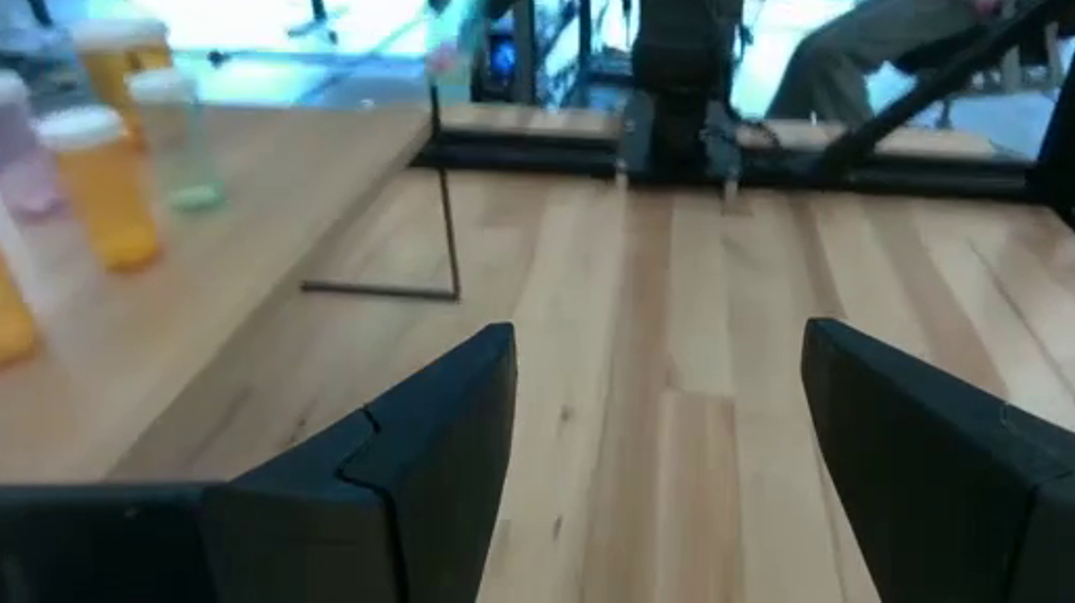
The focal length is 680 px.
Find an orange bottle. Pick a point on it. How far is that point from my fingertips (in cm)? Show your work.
Where the fingertips would meet: at (660, 352), depth ≈ 11.0 cm
Orange bottle: at (82, 132), depth ≈ 24.4 cm
Ahead = object depth − fingertip depth = 24.4 − 11.0 = 13.4 cm
Right of the fingertips ≈ -19.8 cm
Down from the fingertips ≈ -5.6 cm
Total distance = √(ahead² + right² + down²) = √(13.4² + (-19.8)² + (-5.6)²) = 24.6 cm
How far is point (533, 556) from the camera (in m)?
0.33
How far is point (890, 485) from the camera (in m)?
0.08
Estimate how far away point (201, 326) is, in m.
0.25
